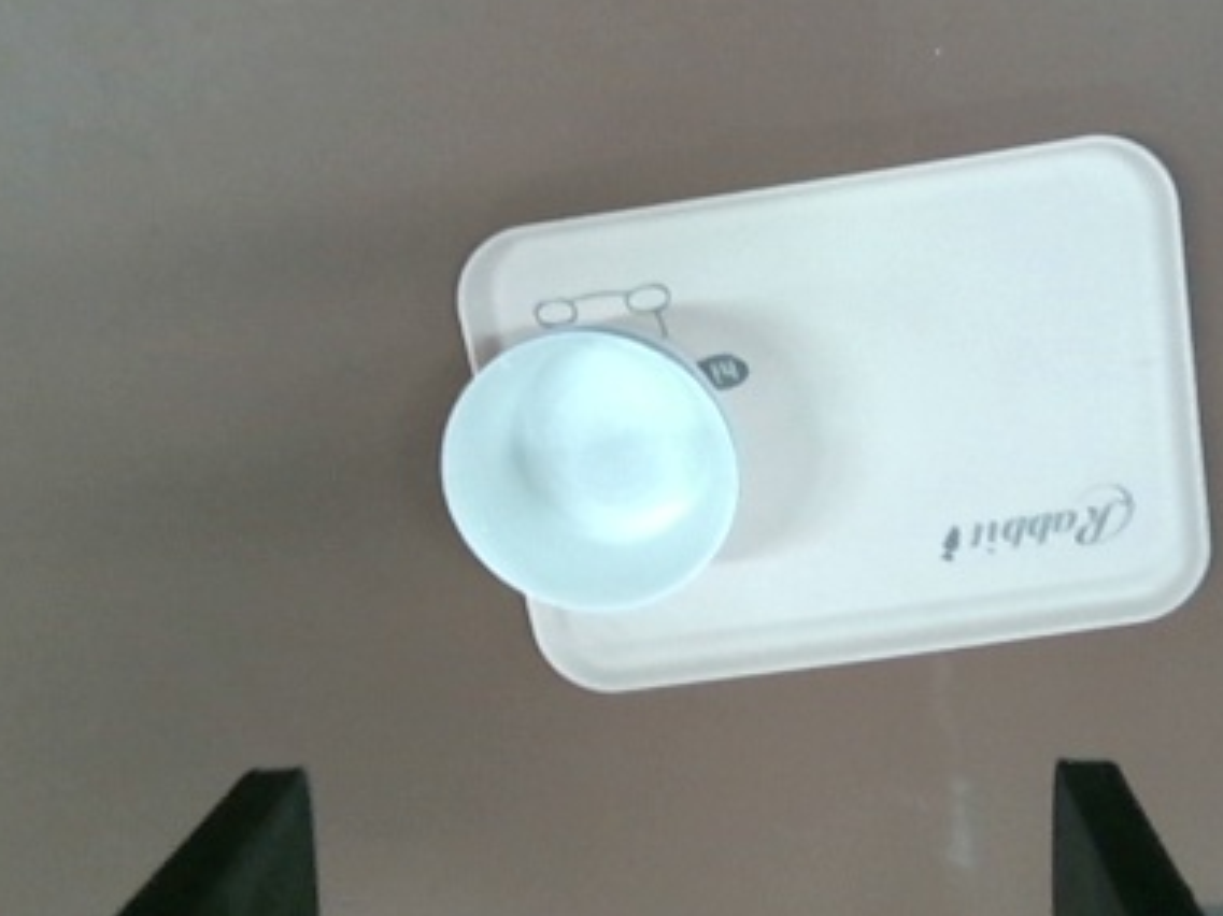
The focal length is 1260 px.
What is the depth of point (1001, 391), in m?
0.55
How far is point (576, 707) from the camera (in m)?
0.59
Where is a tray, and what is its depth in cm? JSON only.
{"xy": [1018, 366], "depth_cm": 54.3}
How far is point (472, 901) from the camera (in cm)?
62.4
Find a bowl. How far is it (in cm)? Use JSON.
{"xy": [585, 472], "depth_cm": 54.7}
